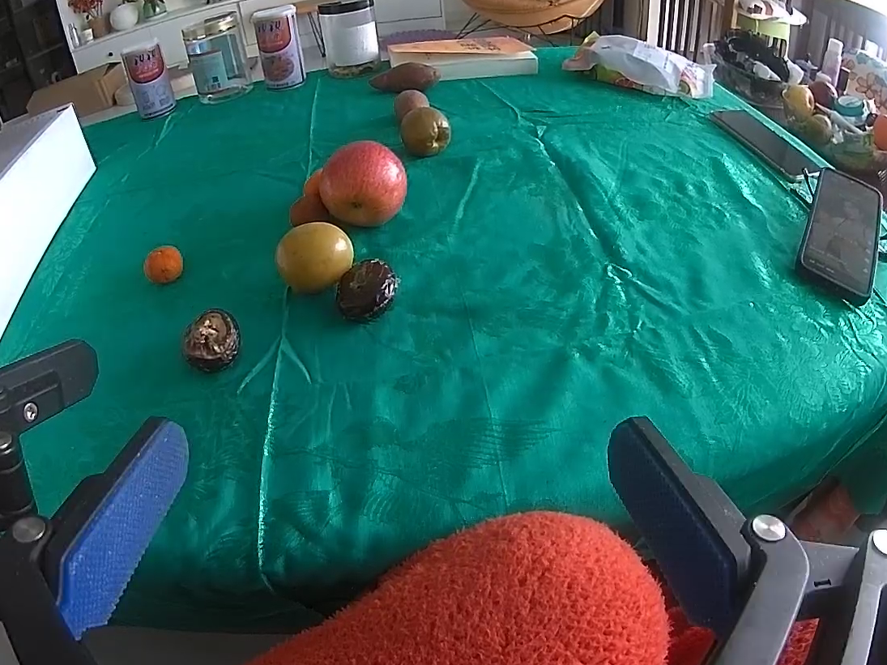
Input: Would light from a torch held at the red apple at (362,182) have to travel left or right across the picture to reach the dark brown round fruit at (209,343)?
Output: left
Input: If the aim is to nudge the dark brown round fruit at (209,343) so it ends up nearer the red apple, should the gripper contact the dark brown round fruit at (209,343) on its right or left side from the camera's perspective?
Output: left
